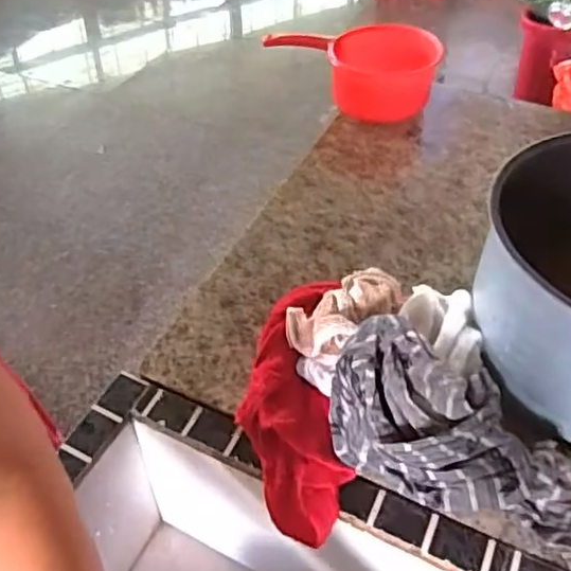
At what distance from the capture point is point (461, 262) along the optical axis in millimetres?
686

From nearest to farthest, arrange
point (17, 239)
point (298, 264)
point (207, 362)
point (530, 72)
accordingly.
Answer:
point (207, 362) < point (298, 264) < point (530, 72) < point (17, 239)

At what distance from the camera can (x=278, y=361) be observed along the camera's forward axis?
0.55 m

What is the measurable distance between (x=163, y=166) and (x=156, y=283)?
1.915 ft

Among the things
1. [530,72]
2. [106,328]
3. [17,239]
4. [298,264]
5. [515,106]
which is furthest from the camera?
[17,239]

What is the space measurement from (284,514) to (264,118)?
202.1 centimetres

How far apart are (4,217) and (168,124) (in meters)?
0.73

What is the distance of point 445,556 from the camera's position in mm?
477

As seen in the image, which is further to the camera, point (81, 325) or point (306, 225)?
point (81, 325)

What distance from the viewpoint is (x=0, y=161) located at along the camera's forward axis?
2.23 m

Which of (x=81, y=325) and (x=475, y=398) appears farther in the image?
(x=81, y=325)

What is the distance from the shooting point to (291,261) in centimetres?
68.1

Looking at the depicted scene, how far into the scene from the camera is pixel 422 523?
493 millimetres

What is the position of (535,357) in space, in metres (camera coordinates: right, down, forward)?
(0.178, 0.051, 0.486)

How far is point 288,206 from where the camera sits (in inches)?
29.10

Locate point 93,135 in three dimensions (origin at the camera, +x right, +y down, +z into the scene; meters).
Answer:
(-0.682, -0.536, 2.226)

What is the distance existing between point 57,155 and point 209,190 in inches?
25.16

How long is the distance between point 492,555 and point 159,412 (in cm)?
27.7

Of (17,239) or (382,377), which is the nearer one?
(382,377)

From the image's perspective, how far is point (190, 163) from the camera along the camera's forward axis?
6.984 feet

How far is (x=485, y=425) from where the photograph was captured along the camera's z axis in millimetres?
490

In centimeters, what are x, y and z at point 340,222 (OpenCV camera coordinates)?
(6.0, -7.0, 72.5)

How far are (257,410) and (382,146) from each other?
43.6 centimetres
